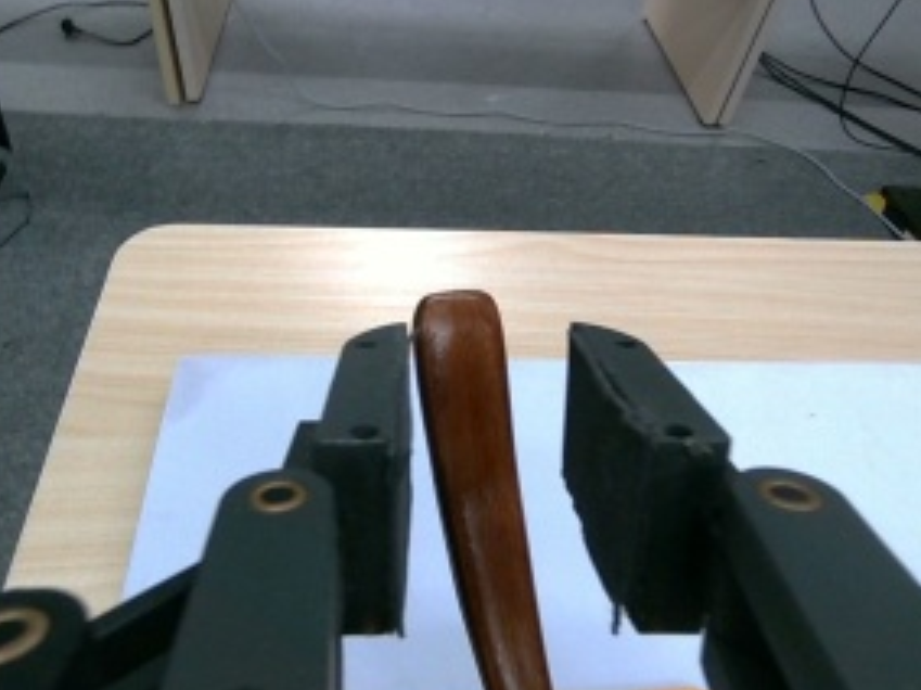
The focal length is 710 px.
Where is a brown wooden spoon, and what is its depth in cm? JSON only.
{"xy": [460, 340], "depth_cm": 10.0}
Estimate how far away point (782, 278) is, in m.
0.34
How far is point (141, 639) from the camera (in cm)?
6.5
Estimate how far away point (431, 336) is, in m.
0.10
